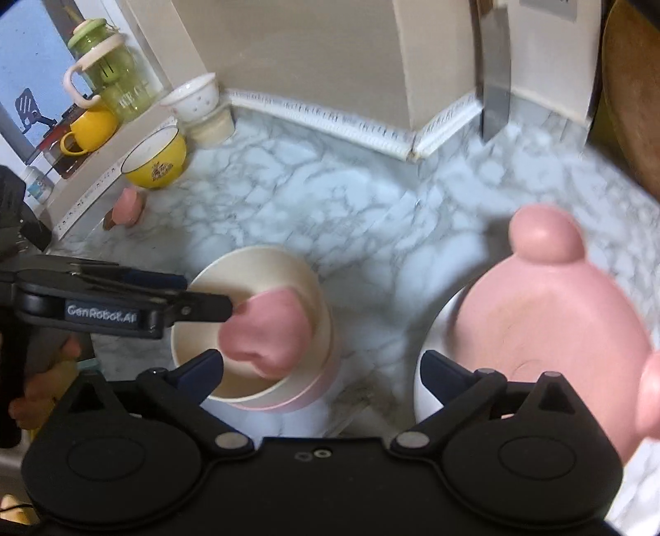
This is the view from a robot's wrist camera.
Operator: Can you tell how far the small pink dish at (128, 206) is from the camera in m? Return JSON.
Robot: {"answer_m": 0.46}
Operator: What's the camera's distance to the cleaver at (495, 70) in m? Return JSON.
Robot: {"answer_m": 0.28}
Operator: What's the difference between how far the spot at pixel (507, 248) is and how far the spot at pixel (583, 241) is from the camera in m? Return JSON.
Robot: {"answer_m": 0.09}
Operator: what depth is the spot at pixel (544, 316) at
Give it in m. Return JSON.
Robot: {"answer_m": 0.20}
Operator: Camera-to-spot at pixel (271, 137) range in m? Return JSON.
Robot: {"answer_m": 0.49}
